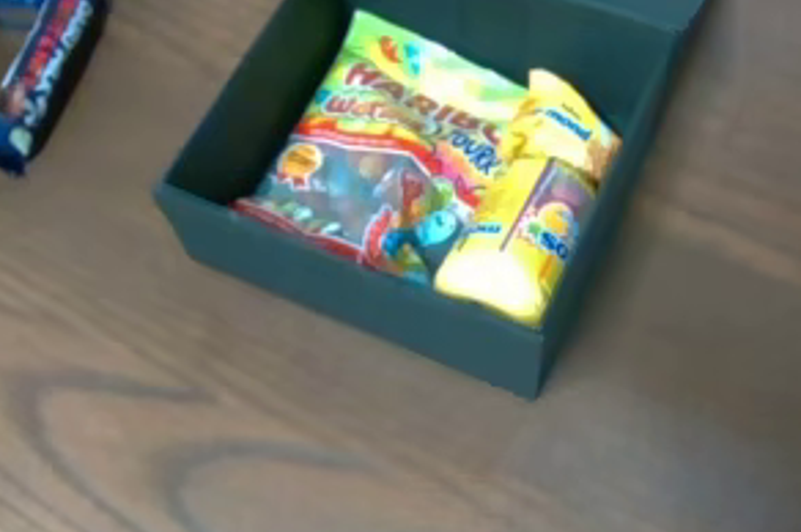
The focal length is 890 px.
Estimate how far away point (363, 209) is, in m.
0.458
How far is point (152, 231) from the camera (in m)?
0.503
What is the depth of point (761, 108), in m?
0.503
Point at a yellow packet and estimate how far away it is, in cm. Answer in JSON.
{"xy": [503, 270], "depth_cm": 40.8}
